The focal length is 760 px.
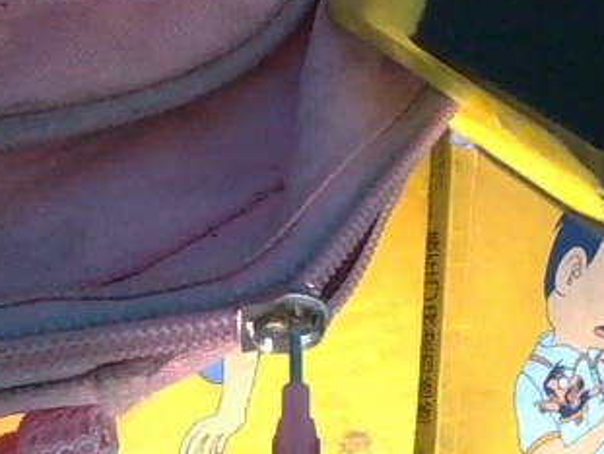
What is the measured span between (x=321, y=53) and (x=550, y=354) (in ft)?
0.478

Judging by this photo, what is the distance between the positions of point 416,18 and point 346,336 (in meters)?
0.110

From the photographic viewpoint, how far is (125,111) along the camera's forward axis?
0.435ft

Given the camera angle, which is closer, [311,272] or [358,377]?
[311,272]

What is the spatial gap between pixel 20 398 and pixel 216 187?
0.168 ft

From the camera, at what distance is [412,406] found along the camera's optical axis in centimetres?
21.4

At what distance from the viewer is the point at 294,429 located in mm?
89

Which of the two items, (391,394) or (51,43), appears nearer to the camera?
(51,43)

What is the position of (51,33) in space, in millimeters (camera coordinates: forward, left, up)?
(124, 41, 32)

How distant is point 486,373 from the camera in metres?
0.231

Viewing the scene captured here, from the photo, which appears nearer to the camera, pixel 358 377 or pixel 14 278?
pixel 14 278

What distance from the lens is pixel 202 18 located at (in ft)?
0.444

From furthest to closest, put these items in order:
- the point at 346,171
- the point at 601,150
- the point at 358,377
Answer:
1. the point at 358,377
2. the point at 346,171
3. the point at 601,150

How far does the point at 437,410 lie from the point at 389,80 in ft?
0.410

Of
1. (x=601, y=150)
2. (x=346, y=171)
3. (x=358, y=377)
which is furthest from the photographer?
(x=358, y=377)

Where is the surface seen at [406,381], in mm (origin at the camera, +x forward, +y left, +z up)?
(212, -29, -43)

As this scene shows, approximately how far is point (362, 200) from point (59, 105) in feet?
0.178

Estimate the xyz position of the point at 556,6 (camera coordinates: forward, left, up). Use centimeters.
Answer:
(10.0, -3.3, 2.9)

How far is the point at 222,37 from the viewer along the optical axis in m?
0.138

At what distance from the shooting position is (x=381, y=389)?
210 millimetres

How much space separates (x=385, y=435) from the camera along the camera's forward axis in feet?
0.697

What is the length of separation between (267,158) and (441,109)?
3.5 cm

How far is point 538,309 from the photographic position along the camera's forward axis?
0.237m
